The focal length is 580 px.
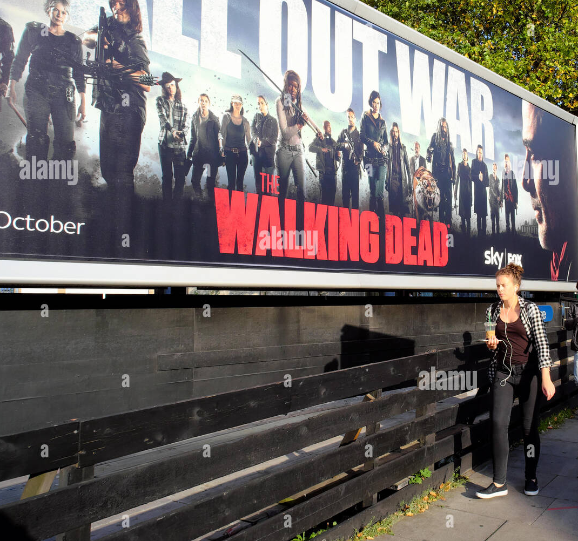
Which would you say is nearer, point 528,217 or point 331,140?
point 331,140

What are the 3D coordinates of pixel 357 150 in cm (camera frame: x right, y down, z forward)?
(73, -128, 613)

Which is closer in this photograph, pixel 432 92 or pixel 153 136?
pixel 153 136

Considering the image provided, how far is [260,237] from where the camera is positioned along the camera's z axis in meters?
5.08

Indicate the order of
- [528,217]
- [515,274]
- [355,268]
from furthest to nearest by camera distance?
[528,217], [355,268], [515,274]

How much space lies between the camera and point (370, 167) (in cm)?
629

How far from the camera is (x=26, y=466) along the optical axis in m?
2.29

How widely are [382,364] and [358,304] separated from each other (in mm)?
1957

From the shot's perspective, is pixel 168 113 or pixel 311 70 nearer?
pixel 168 113

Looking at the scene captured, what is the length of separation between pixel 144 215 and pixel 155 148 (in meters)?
0.52

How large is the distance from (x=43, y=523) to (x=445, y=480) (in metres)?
4.05

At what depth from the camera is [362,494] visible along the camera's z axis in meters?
4.29

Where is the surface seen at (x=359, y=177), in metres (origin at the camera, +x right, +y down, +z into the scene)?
(0.75, -0.99, 6.13)

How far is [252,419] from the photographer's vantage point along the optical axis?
11.5 feet

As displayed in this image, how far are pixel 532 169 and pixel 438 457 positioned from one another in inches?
232

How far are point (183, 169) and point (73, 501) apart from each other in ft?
9.15

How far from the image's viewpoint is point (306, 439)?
3.88 m

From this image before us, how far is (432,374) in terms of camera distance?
5.37 metres

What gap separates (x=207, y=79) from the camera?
4.77m

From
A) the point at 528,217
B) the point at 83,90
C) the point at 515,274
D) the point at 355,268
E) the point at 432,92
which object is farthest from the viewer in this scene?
the point at 528,217

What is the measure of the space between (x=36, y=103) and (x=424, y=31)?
1533 cm

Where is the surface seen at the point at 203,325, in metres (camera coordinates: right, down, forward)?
(-0.74, 0.48, 5.06)

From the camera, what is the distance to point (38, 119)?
3766 mm
